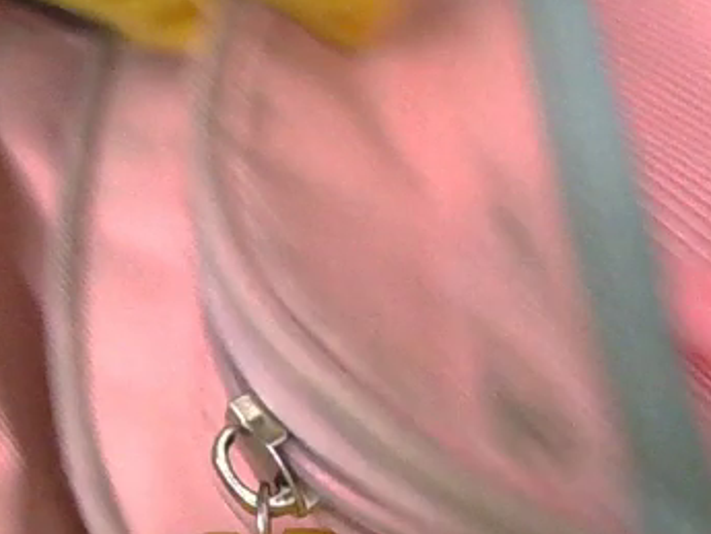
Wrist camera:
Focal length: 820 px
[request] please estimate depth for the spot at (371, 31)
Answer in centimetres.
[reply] 12.4 centimetres
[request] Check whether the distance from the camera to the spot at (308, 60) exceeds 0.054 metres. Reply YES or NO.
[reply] YES
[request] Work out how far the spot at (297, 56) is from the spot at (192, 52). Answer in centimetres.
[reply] 1.6 centimetres
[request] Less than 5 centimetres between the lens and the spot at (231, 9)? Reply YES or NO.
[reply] NO
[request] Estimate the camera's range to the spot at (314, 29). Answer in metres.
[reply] 0.121 metres
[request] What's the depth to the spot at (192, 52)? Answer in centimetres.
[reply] 12.2 centimetres
